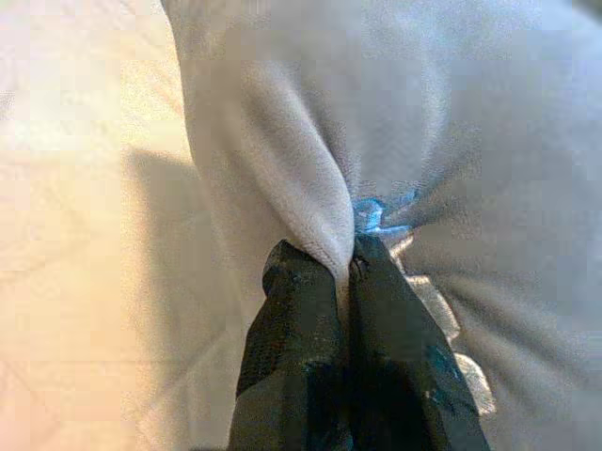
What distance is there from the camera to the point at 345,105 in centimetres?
9.1

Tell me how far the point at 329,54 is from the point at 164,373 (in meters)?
0.23

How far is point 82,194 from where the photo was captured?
0.32m

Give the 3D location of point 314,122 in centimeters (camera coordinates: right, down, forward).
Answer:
(0.3, -2.4, 8.9)

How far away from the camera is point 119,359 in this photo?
24.4 cm

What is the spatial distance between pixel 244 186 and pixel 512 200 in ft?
0.22

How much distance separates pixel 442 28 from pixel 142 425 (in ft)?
0.81

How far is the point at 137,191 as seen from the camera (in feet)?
1.12

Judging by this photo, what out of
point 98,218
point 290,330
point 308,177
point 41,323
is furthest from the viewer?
point 98,218

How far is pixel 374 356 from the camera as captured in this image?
6.1 cm

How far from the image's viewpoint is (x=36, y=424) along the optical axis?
8.10 inches

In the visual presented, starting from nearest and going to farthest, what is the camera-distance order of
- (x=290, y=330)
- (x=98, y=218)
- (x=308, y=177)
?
(x=290, y=330) → (x=308, y=177) → (x=98, y=218)

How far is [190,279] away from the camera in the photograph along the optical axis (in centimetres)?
30.3

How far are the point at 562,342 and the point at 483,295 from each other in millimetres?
18

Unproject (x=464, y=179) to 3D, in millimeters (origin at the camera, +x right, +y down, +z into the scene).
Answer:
(42, -12, 99)

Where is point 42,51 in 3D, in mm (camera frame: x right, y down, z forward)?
(-291, -199, 429)

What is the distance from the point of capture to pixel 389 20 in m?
0.09

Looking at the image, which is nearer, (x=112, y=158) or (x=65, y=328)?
(x=65, y=328)

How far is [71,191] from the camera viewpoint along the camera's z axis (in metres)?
0.32

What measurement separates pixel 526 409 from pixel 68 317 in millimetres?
260

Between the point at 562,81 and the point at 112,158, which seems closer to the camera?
the point at 562,81

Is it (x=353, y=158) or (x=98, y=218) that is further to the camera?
(x=98, y=218)

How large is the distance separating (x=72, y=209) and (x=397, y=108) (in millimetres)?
293
